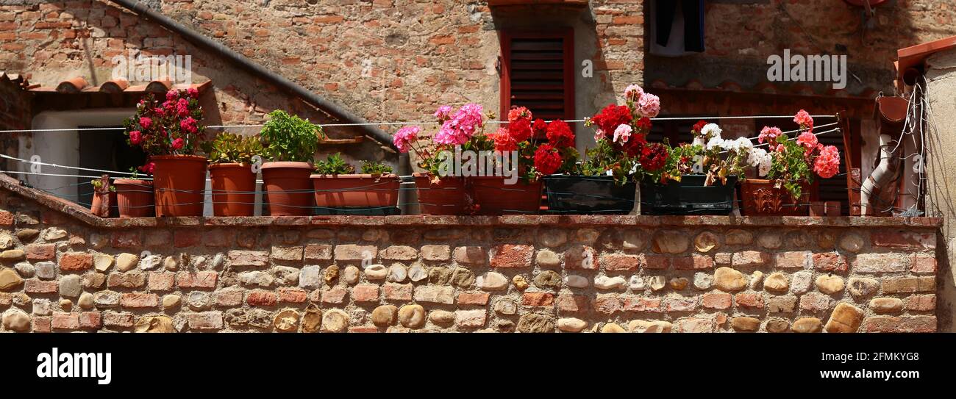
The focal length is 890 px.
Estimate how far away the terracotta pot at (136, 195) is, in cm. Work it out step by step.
Opposite edges: (115, 198), (154, 198)
Physical size ≈ 29.1 cm
Size in pixels = 154 - 115 = 39 px
Distance from the camera = focal length * physical size / size in pixels = 890 * 29.1 / 39 = 664.1 cm
